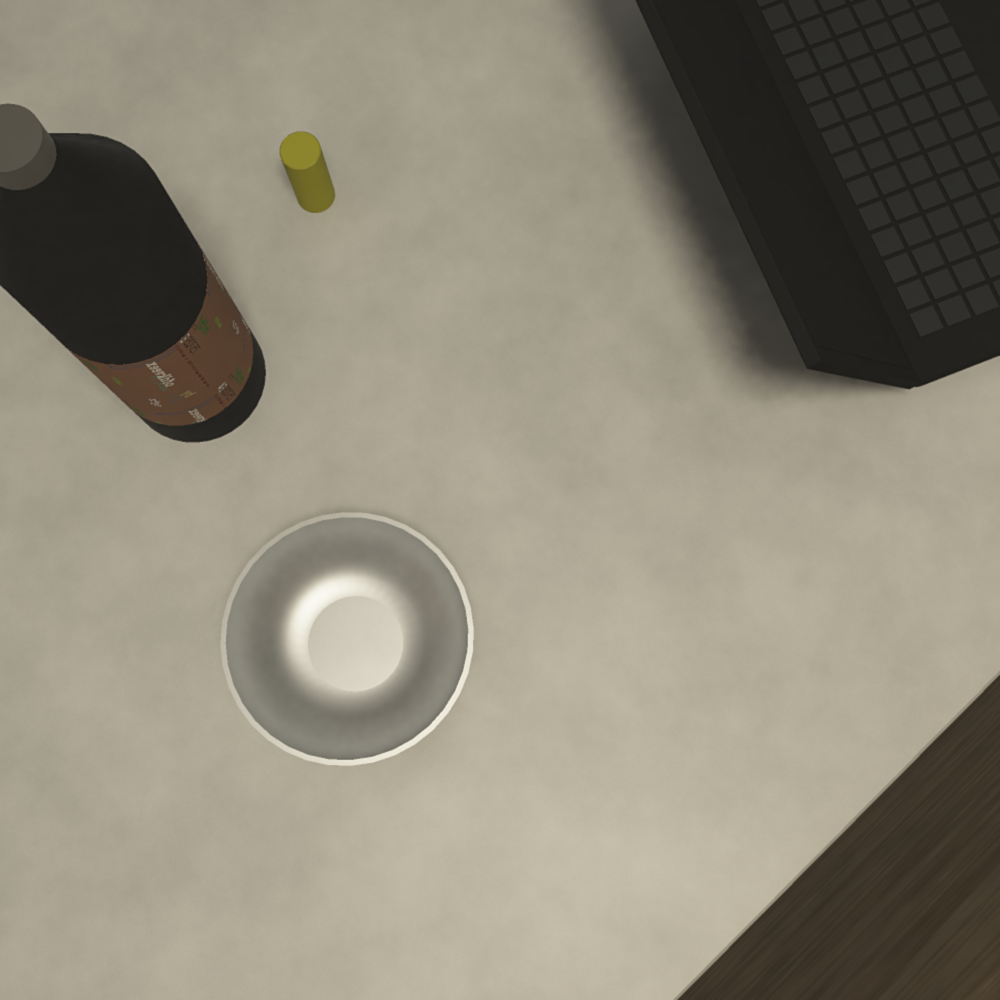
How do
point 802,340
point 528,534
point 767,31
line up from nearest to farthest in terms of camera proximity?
1. point 802,340
2. point 528,534
3. point 767,31

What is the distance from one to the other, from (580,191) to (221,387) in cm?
27.1

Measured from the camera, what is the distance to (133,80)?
2.848ft

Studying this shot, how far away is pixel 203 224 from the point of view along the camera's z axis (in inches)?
33.27

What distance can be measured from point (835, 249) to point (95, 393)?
46.6cm

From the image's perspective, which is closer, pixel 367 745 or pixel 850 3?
pixel 367 745

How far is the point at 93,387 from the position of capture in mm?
823

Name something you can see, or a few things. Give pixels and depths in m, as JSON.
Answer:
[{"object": "cylinder", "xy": [307, 171], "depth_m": 0.788}, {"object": "bottle", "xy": [122, 280], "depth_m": 0.584}]

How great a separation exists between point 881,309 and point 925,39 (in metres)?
0.196

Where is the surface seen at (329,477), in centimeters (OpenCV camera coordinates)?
(-10.6, -1.4, 80.7)

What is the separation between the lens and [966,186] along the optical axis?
2.712 feet

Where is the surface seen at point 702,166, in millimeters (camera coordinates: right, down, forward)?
(132, -218, 847)

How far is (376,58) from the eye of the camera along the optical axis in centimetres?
86.8

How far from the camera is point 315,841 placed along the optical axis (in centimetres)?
76.1

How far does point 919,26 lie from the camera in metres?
0.851

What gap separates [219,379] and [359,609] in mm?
161

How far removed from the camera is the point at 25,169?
51.9 cm

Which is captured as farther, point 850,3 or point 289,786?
point 850,3
